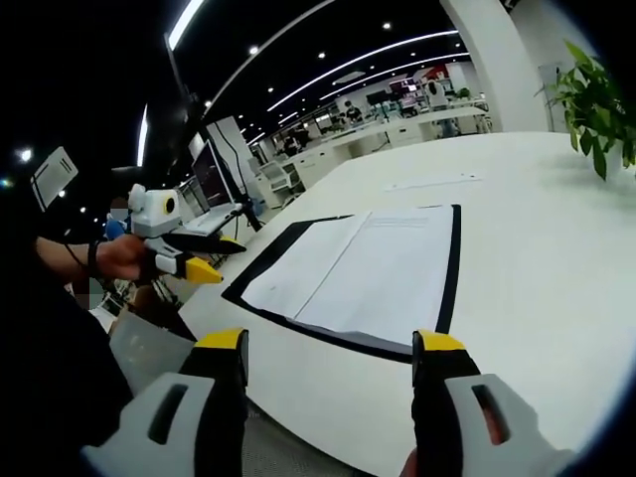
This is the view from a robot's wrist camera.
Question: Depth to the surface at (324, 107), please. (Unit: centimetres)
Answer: 506.5

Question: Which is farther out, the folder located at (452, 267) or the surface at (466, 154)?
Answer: surface at (466, 154)

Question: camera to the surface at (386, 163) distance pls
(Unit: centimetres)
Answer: 82.7

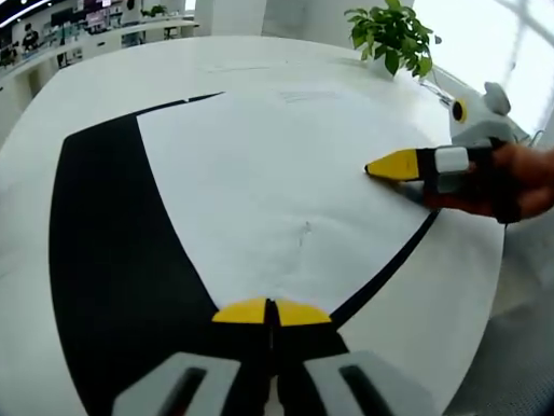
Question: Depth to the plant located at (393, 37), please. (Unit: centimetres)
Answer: 57.6

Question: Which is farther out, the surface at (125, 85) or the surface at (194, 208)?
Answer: surface at (125, 85)

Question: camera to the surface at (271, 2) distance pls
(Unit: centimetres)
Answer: 238.5

